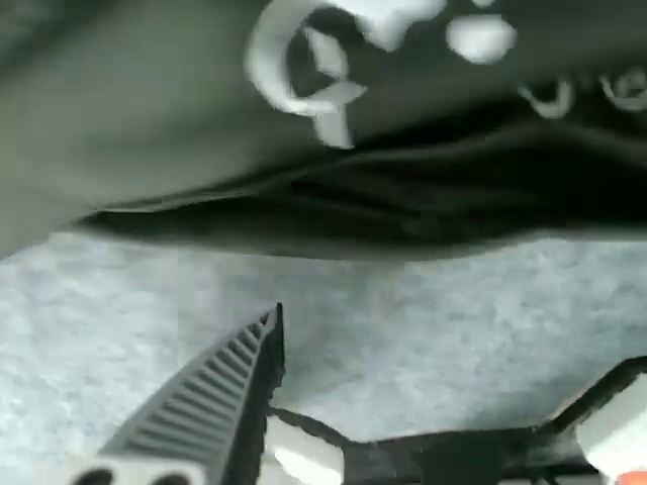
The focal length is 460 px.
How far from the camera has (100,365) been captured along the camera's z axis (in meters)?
0.212

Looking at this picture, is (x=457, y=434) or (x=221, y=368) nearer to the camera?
(x=221, y=368)

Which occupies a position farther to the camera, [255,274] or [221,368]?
[255,274]

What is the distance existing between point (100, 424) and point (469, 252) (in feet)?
0.713

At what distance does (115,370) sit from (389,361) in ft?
0.414

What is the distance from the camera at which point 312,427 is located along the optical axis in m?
0.232

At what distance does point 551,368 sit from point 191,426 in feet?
0.554

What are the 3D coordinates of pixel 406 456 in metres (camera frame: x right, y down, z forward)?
(0.046, 0.115, 0.249)

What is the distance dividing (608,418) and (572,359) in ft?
0.141

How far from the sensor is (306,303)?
180 mm

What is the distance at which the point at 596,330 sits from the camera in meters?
0.178

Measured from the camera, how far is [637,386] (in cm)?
19.5

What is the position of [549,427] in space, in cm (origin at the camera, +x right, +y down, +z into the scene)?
(11.2, 9.0, 22.5)

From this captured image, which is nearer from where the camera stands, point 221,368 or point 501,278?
point 221,368

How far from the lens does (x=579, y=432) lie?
0.719ft

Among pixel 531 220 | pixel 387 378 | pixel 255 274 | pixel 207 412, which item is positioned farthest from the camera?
pixel 387 378

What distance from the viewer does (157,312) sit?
0.617ft

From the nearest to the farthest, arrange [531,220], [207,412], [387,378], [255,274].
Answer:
[207,412], [531,220], [255,274], [387,378]

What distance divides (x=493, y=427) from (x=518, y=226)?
0.443 feet

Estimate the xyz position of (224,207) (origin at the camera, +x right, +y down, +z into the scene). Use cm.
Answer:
(-3.1, -1.2, 14.5)

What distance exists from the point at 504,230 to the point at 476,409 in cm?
11.6

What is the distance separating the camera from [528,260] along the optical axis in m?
0.159

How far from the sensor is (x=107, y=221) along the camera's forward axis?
152 mm
